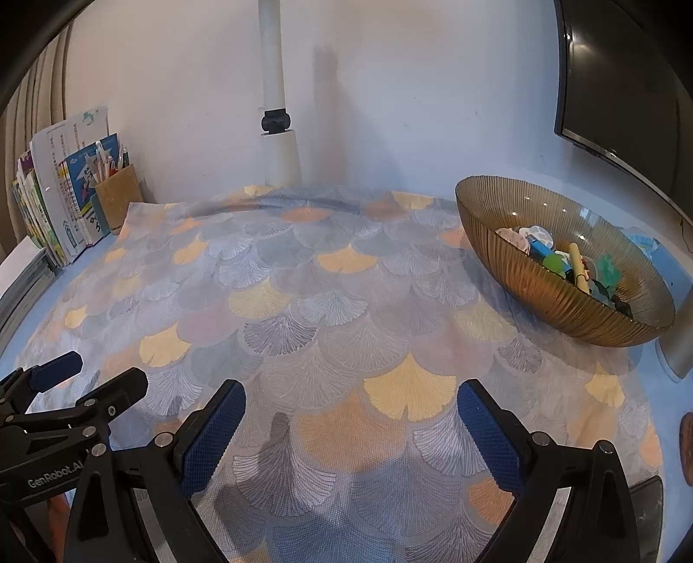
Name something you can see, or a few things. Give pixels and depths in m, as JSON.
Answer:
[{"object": "bowl", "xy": [542, 299], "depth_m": 0.143}]

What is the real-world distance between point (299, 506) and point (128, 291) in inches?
11.30

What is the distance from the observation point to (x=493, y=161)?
30.9 centimetres

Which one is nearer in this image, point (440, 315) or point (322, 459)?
point (322, 459)

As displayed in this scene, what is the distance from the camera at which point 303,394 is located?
0.504 feet

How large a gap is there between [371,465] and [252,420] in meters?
0.07

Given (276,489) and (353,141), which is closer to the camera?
(276,489)

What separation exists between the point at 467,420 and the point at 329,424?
2.98 inches

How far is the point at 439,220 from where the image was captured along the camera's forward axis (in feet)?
1.00

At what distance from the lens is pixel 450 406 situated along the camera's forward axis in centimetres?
14.3

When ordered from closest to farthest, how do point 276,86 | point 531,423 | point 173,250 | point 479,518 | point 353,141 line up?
point 479,518 → point 531,423 → point 276,86 → point 173,250 → point 353,141

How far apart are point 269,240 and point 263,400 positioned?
0.17 metres

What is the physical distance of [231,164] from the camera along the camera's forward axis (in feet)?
1.22

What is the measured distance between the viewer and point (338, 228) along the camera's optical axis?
0.28 meters

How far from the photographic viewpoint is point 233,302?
0.21 meters

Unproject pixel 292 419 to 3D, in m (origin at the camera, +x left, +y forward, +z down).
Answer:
(0.032, 0.141, 0.065)

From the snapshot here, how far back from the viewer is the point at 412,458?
0.400 feet

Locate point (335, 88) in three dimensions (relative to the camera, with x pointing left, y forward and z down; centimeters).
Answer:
(1.8, 27.9, -30.1)
